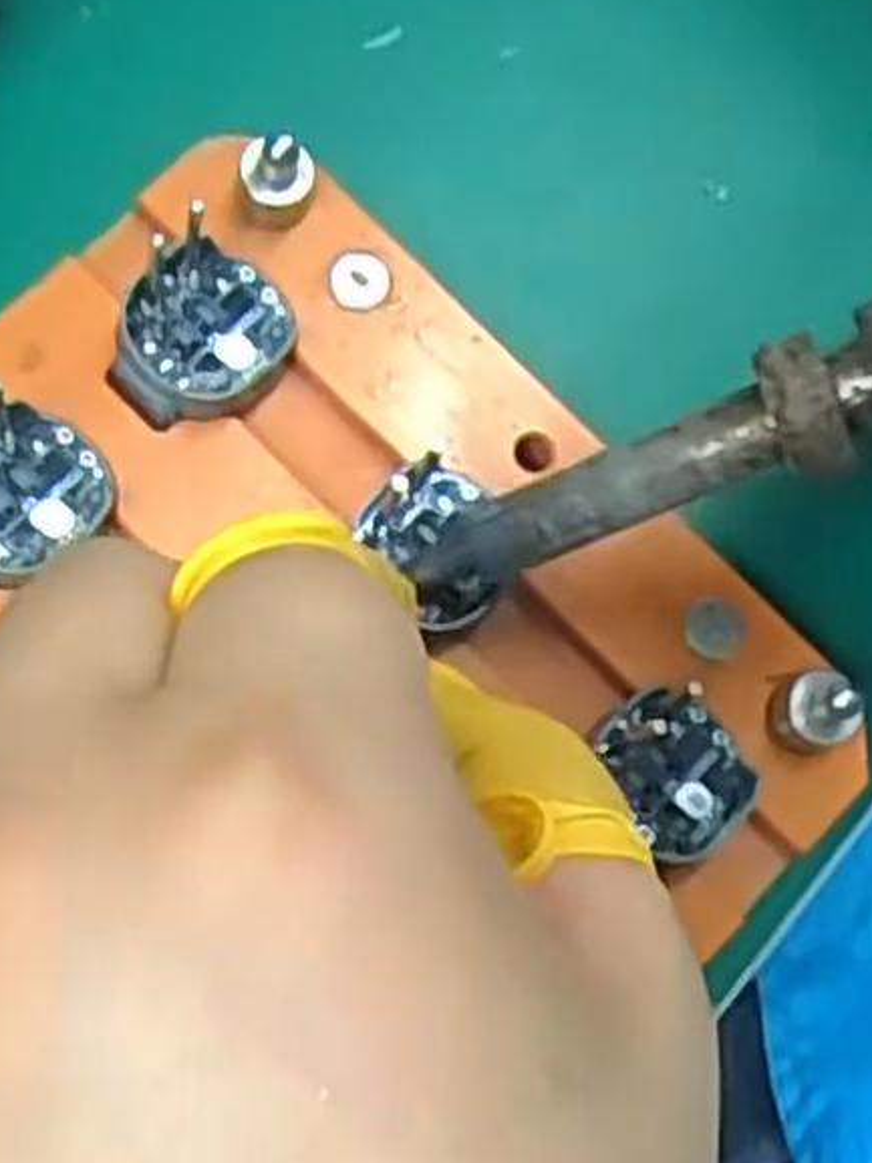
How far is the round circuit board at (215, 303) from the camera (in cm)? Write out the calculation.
Edge pixels: (154, 243), (279, 375)
True span ≈ 2.9 cm
Span in the image = √((279 − 154)² + (375 − 243)²) = 182 px
Focal length ≈ 1450 px
Distance from the camera = focal length × true span / span in the image = 1450 × 2.9 / 182 = 23.1 cm
